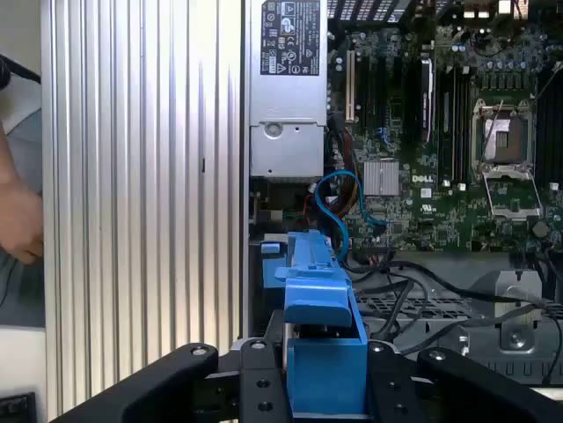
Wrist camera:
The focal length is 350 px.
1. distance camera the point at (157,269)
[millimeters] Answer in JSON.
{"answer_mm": 472}
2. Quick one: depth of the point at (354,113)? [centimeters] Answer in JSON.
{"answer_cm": 43.2}
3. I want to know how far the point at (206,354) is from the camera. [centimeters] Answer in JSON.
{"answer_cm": 10.6}
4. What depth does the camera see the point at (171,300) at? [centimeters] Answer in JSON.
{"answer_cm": 47.5}
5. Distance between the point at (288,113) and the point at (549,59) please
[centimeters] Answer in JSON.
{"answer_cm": 36.7}
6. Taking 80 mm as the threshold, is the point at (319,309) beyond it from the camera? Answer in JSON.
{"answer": true}
